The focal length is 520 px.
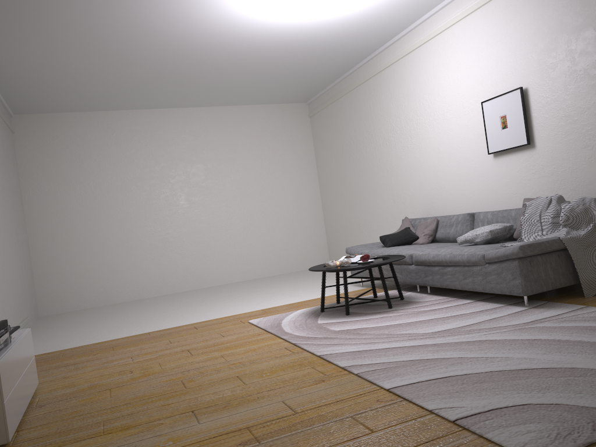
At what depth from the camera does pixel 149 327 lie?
5.63 metres

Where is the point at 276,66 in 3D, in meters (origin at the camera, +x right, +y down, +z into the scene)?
(-0.61, -2.30, 7.50)

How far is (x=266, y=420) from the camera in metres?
2.40

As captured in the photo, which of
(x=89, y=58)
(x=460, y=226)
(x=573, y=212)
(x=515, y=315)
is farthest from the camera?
(x=89, y=58)

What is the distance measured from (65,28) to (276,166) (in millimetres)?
4900

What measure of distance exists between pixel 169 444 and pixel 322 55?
610 cm

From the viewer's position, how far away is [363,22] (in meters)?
6.27

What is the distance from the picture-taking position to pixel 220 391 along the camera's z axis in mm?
2940

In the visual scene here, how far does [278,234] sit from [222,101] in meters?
2.62

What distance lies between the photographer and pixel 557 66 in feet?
15.5

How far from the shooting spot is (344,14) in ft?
19.5

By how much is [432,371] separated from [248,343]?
1.81 meters

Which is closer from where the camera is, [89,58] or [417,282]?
[417,282]

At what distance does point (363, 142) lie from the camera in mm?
8233

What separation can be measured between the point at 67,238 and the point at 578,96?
7507mm

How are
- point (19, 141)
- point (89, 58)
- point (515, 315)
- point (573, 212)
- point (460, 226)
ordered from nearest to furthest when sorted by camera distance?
1. point (515, 315)
2. point (573, 212)
3. point (460, 226)
4. point (89, 58)
5. point (19, 141)

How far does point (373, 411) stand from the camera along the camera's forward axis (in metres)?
2.32

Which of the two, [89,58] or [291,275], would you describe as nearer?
[89,58]

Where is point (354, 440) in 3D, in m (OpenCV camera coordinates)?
(0.14, 0.86, 2.05)

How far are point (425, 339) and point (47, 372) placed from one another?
294 cm

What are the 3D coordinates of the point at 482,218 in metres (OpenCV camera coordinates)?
(1.72, -0.06, 5.42)

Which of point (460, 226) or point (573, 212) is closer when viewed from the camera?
point (573, 212)

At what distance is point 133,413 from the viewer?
2.77 m
